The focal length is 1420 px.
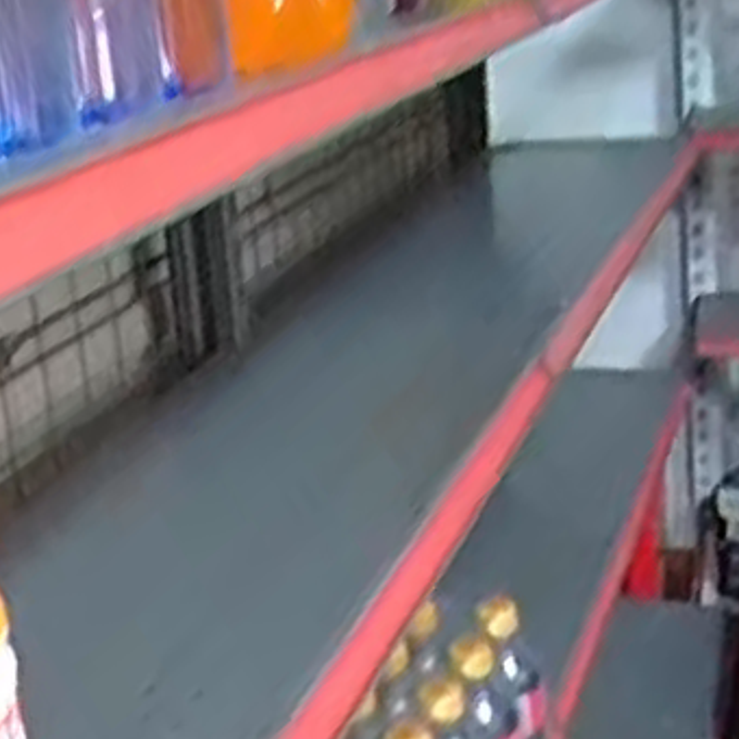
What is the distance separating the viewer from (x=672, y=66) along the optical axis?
7.761ft

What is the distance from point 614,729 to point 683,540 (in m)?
0.799

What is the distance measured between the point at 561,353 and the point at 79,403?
41.1 centimetres

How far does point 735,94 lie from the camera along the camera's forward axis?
2.446 m

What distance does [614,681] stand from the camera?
1.886m

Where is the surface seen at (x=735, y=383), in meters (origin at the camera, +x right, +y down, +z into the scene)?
(0.675, 0.026, 2.683)

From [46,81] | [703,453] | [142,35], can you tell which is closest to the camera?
[46,81]

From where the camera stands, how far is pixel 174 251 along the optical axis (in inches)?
47.67

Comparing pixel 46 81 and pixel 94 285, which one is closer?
pixel 46 81

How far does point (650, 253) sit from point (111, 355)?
144.4cm

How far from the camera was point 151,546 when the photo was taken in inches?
65.77

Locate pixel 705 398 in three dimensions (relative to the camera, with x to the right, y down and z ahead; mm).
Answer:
(593, 52, 2568)

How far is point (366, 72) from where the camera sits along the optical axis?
44.94 inches

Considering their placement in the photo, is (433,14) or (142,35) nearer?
(142,35)

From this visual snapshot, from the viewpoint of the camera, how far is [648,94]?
93.01 inches

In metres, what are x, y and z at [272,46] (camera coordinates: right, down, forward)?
(-0.048, -0.158, 0.694)

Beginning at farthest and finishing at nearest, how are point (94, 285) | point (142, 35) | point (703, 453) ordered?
1. point (703, 453)
2. point (94, 285)
3. point (142, 35)

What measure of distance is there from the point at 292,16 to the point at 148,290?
0.545m

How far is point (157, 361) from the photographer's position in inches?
48.40

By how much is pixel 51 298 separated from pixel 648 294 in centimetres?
155.9

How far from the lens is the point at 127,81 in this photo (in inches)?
21.16

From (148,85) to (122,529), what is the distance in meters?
1.184
